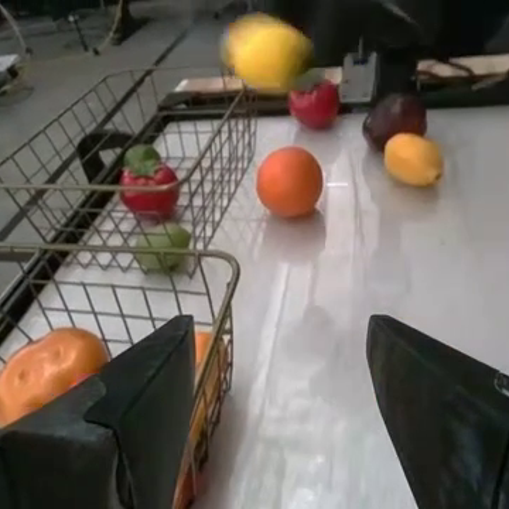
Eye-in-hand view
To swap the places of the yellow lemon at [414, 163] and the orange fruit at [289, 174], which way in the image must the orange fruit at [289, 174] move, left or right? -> right
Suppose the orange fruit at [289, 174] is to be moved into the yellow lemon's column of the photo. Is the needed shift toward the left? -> no
